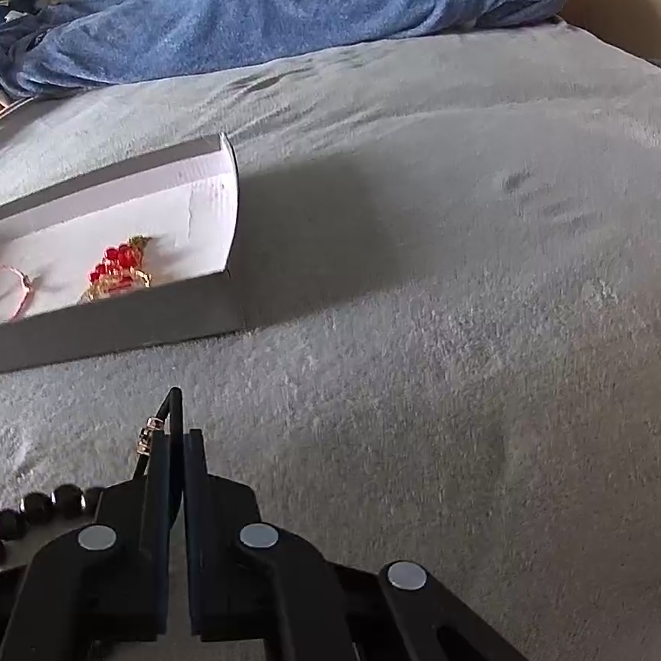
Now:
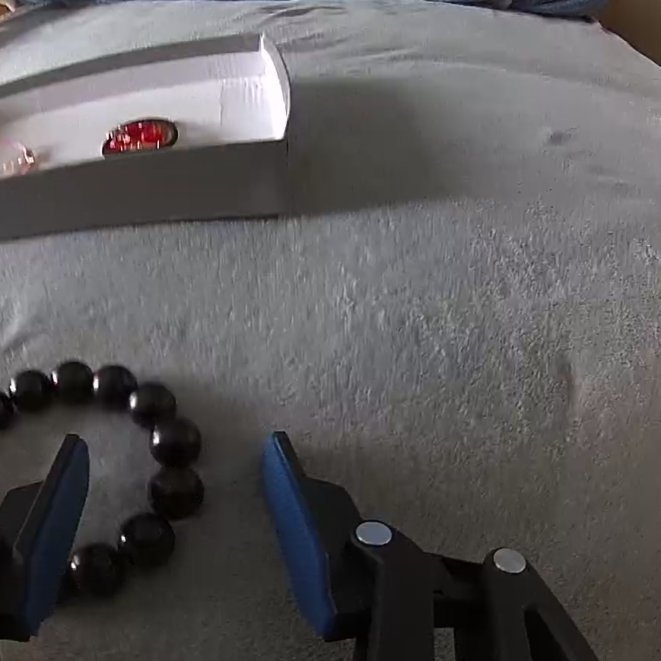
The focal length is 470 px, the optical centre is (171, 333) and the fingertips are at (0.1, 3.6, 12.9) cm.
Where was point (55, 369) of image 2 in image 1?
[54, 491]
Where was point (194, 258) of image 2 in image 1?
[163, 380]
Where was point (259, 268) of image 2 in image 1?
[216, 385]
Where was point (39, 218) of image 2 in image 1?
[37, 353]
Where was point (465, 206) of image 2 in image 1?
[407, 292]
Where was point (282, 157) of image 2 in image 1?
[227, 282]
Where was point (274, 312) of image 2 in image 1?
[227, 425]
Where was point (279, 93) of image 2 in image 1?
[236, 201]
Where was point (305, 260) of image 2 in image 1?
[255, 372]
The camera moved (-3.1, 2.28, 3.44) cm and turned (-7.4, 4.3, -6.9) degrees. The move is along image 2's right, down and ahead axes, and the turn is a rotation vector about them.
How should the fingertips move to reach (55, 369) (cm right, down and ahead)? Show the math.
Match in image 1: (54, 491)
Lens distortion: too large to triangulate
Depth by eye ≈ 14.9 cm
Right of the camera = (x − centre x) × depth ÷ focal length = (55 − 171) × 14.9 ÷ 470 = -3.7 cm
Down from the camera = (y − centre y) × depth ÷ focal length = (369 − 333) × 14.9 ÷ 470 = 1.1 cm
Offset = (right, down, depth) − fingertips = (-3.7, 1.1, 14.9) − (0.1, 3.6, 12.9) = (-3.8, -2.5, 2.0) cm
Between the fingers? no
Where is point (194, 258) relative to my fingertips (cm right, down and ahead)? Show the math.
Match in image 1: (163, 380)
Lens distortion: small
With the camera's turn undone = (163, 380) rotated by (7.4, -4.3, 6.9) degrees = (126, 316)
Disparity in x = 126 − 194 = -68 px
Pixels from centre = 126 − 171 = -45 px
Depth = (focal length × move right − pixels from centre × move ahead) ÷ disparity = (470 × (-3.1) − (-45) × 3.44) ÷ (-68) = (-1457 − (-154.8)) ÷ (-68) = -1302.2 ÷ (-68) = 19.2 cm
Right of the camera = (x − centre x) × depth ÷ focal length = (194 − 171) × 19.2 ÷ 470 = 0.9 cm
Down from the camera = (y − centre y) × depth ÷ focal length = (258 − 333) × 19.2 ÷ 470 = -3.1 cm
Offset = (right, down, depth) − fingertips = (0.9, -3.1, 19.2) − (0.1, 3.6, 12.9) = (0.8, -6.7, 6.3) cm
Between the fingers? no
